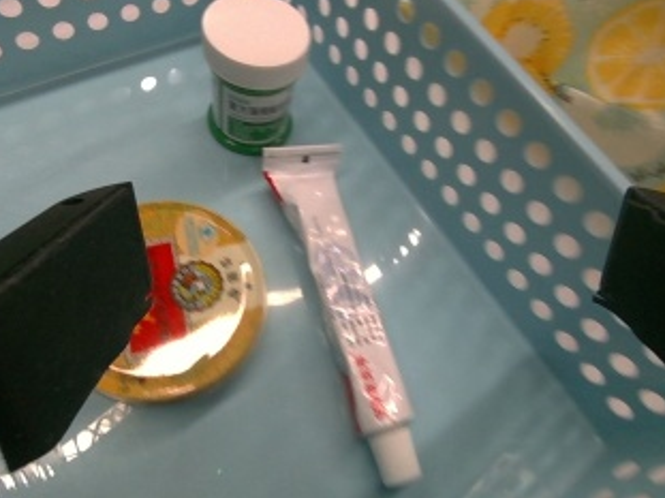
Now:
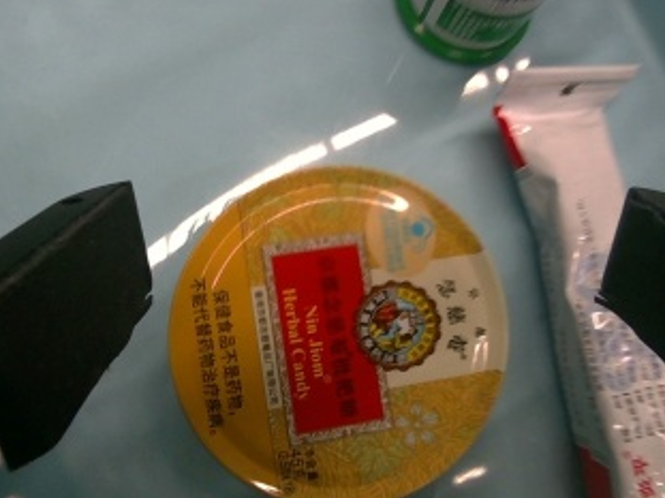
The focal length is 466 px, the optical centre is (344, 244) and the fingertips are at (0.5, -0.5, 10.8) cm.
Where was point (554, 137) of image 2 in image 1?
[299, 184]
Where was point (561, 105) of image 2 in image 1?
[305, 169]
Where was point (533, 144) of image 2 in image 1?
[285, 188]
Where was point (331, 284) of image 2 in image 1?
[154, 265]
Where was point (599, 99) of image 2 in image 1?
[329, 165]
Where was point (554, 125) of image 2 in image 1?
[300, 178]
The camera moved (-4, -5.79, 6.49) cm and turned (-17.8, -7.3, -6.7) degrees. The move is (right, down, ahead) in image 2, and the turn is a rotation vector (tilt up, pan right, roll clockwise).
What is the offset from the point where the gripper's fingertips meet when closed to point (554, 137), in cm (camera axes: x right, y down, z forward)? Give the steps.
Same point in image 1: (299, 184)
Lens distortion: small
Corrected for the turn = (299, 184) rotated by (17.8, 7.3, 6.7) degrees = (374, 24)
Disparity in x = 374 - 554 = -180 px
Pixels from centre = 374 - 344 = 30 px
Depth = (focal length × move right - pixels from centre × move ahead) / disparity = (466 × (-4) - 30 × 6.49) / (-180) = (-1864 - 194.7) / (-180) = -2058.7 / (-180) = 11.4 cm
Right of the camera = (x - centre x) × depth / focal length = (554 - 344) × 11.4 / 466 = 5.1 cm
Down from the camera = (y - centre y) × depth / focal length = (137 - 244) × 11.4 / 466 = -2.6 cm
From the fingertips = (right, down, depth) - fingertips = (5.1, -2.6, 11.4) - (0.5, -0.5, 10.8) = (4.6, -2.1, 0.6) cm
Between the fingers? no
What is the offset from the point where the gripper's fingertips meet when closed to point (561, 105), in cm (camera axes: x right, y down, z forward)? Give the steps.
Same point in image 1: (305, 169)
Lens distortion: small
Corrected for the turn = (305, 169) rotated by (17.8, 7.3, 6.7) degrees = (383, 7)
Disparity in x = 383 - 561 = -178 px
Pixels from centre = 383 - 344 = 39 px
Depth = (focal length × move right - pixels from centre × move ahead) / disparity = (466 × (-4) - 39 × 6.49) / (-178) = (-1864 - 253.11) / (-178) = -2117.11 / (-178) = 11.9 cm
Right of the camera = (x - centre x) × depth / focal length = (561 - 344) × 11.9 / 466 = 5.5 cm
Down from the camera = (y - centre y) × depth / focal length = (105 - 244) × 11.9 / 466 = -3.5 cm
From the fingertips = (right, down, depth) - fingertips = (5.5, -3.5, 11.9) - (0.5, -0.5, 10.8) = (5.0, -3.0, 1.1) cm
Between the fingers? no
